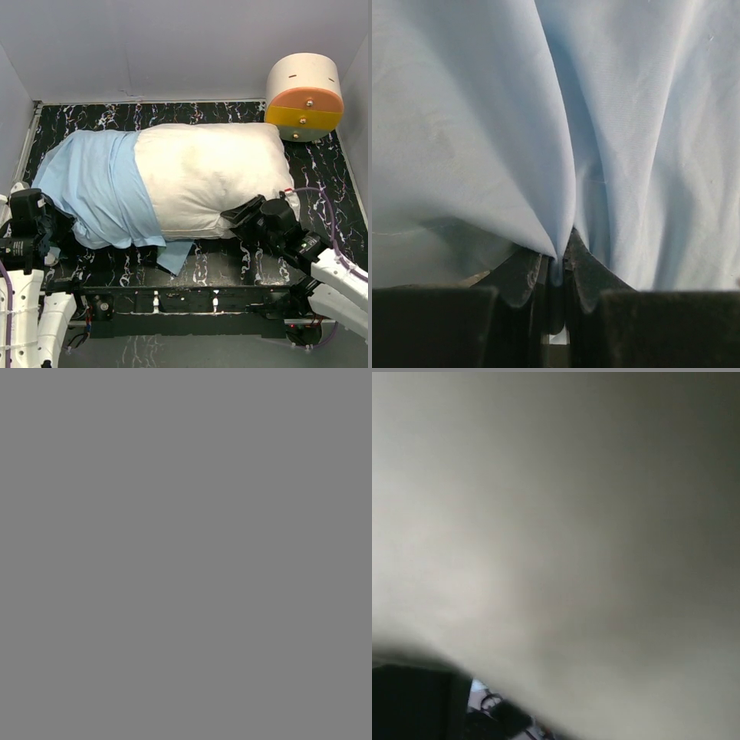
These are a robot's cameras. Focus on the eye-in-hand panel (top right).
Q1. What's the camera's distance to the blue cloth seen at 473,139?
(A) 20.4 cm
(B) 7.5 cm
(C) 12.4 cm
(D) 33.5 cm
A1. C

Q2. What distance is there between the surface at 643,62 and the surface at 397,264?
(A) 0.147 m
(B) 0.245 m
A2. A

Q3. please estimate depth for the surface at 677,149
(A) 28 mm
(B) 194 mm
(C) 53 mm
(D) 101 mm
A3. B

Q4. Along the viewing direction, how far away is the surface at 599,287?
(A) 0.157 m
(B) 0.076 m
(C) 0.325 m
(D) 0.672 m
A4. B

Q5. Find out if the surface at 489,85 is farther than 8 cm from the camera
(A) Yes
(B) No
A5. A

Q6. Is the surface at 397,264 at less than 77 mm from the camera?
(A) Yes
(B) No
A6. B

